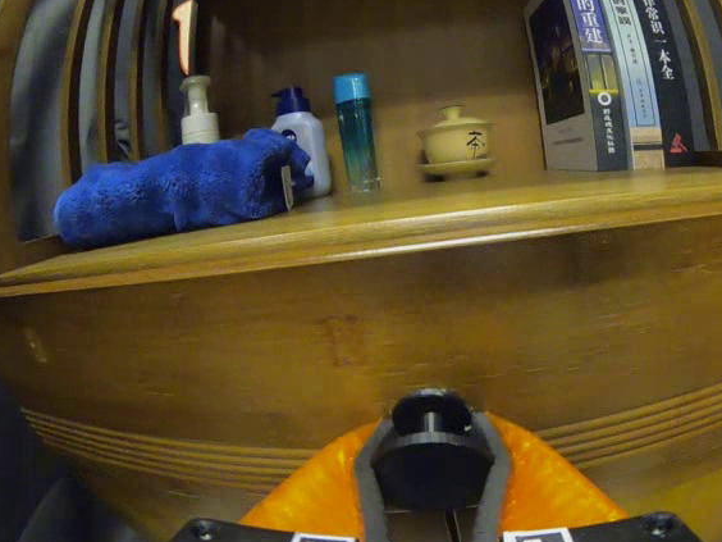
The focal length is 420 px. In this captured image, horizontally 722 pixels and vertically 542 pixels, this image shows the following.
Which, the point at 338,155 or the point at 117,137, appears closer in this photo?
the point at 117,137

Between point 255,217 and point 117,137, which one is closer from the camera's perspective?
point 255,217

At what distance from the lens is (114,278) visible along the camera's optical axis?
153 millimetres

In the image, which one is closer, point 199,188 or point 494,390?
point 494,390

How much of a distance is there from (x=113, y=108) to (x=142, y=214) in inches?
7.18

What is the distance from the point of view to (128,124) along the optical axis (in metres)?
0.35

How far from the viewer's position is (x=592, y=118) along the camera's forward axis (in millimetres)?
297

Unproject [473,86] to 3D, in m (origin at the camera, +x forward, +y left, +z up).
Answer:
(0.455, -0.129, 0.260)

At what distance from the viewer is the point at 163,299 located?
150 mm

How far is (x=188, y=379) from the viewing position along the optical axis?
15.7cm

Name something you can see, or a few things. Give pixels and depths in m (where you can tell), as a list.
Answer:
- desk (502, 212)
- blue towel (176, 188): 0.242 m
- round drawer knob (430, 433)
- lidded cup (456, 142): 0.399 m

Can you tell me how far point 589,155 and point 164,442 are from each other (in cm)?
39.5

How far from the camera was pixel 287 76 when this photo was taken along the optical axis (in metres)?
0.49

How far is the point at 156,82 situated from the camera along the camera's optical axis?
395 millimetres

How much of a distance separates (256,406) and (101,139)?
32.2 centimetres

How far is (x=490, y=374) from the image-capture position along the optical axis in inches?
5.40

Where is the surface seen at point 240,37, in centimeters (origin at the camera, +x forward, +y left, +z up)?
(48.0, 18.5, 36.2)

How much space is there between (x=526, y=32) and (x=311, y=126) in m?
0.31
